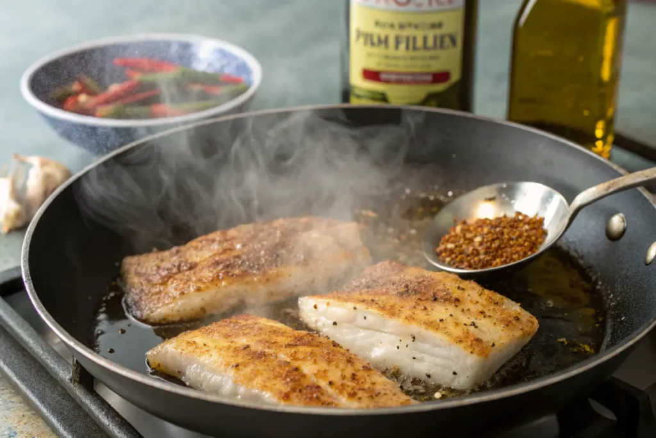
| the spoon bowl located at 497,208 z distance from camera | 514 mm. |
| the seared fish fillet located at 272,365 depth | 411 mm. |
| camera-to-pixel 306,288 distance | 480 mm. |
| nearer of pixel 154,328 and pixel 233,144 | Pixel 154,328. |
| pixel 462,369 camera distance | 422 mm. |
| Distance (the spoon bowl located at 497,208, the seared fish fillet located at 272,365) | 158 mm. |
